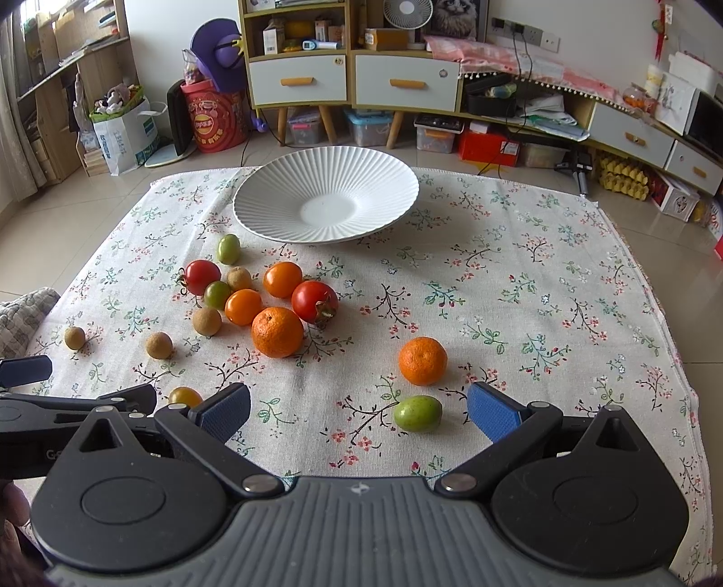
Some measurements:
the point at (453, 517) camera distance (cm) = 4.6
depth at the point at (567, 490) (cm) = 4.7
the point at (186, 212) distance from viewpoint (cm) = 41.6
the point at (426, 318)–the point at (186, 212) distance (cm) = 35.5
camera range to the point at (356, 96) (cm) = 102.9
the point at (356, 96) → the point at (308, 414) length (cm) = 114.5
the point at (426, 318) depth value (cm) = 29.7
depth reading for the point at (370, 298) (cm) = 30.9
